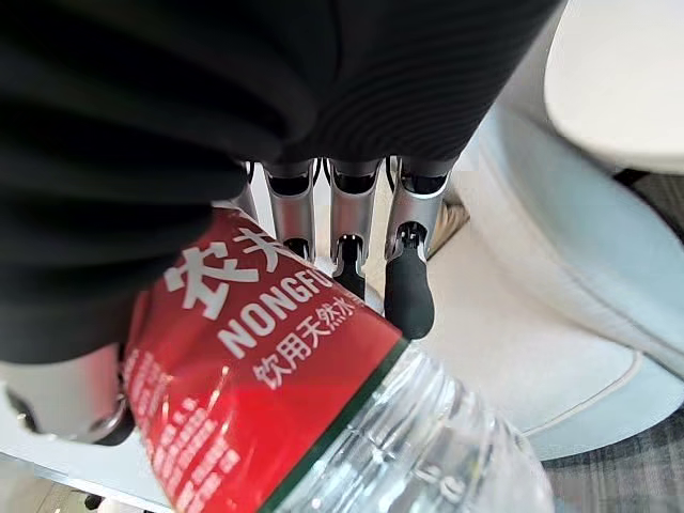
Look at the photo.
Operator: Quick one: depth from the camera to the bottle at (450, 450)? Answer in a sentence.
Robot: The camera sees the bottle at (450, 450) at a depth of 2.5 inches.
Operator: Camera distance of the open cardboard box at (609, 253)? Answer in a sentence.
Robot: This image doesn't seem to have an open cardboard box in it.
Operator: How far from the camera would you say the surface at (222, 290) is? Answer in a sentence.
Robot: The surface at (222, 290) sits 2.8 inches from the camera.
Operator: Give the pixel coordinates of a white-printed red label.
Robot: (247, 352)
